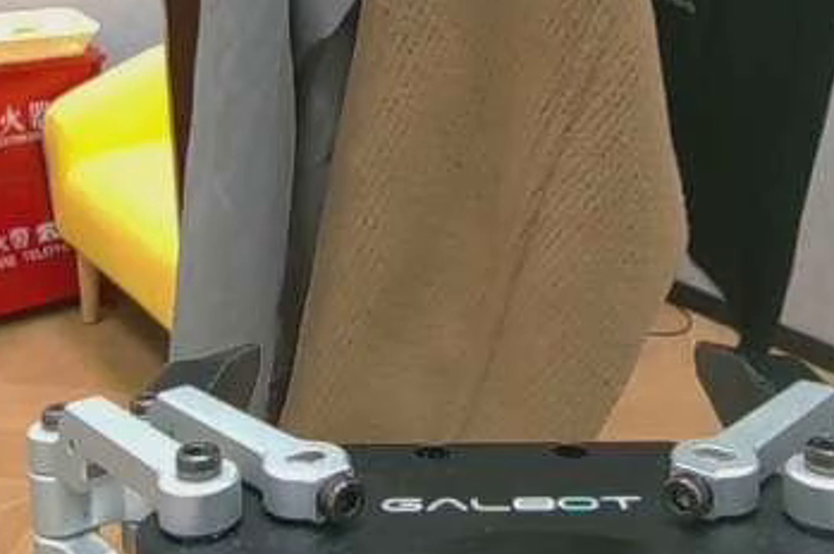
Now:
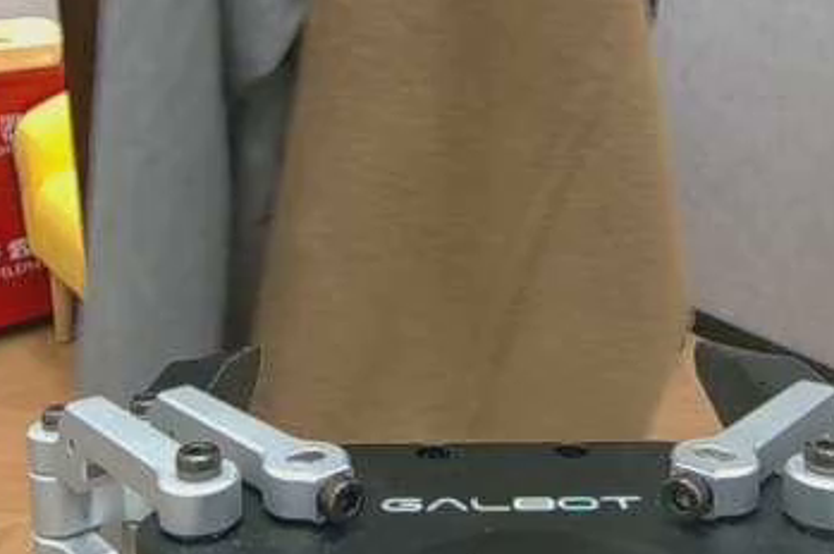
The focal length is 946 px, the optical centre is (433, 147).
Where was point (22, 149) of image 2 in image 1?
[51, 134]
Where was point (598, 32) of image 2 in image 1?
moved
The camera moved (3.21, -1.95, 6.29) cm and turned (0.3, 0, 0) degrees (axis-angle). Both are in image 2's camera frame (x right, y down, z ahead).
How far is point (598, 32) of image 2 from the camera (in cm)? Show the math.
Same point in image 1: it moved, so can't triangulate
Depth by eye: about 30.0 cm
